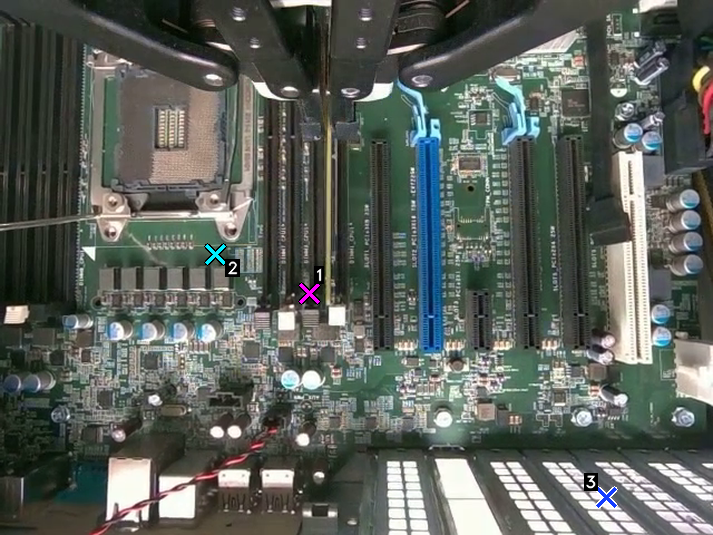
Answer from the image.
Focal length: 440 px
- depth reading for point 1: 0.191 m
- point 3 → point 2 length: 0.176 m
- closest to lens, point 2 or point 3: point 3
